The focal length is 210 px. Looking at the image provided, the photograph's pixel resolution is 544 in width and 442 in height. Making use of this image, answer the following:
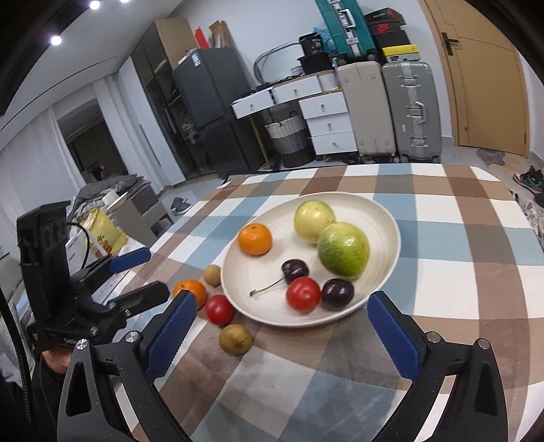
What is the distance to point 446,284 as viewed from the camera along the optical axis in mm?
153

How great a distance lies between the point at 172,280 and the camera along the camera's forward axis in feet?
1.010

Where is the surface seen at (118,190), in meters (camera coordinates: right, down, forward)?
(-1.406, -0.383, 1.354)

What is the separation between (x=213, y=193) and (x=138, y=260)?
0.438 metres

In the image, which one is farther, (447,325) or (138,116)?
(138,116)

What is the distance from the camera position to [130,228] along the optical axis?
3.727 ft

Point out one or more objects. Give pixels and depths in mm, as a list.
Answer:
- cream plate (244,269): 264 mm
- tomato (219,309): 201 mm

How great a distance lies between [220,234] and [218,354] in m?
0.232

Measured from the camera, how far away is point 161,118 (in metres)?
2.424

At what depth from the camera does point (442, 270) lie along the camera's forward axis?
167 millimetres

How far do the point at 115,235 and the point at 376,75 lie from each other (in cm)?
185.6

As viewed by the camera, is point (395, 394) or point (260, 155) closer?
point (395, 394)

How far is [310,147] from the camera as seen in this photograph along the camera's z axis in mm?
1892

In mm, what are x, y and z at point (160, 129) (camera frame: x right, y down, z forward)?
(-1893, -1634, 2533)

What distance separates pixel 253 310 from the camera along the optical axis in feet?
0.653

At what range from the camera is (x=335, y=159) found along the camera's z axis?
5.816ft

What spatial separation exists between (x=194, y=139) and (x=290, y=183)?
8.384 ft

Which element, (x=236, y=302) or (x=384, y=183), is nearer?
(x=236, y=302)
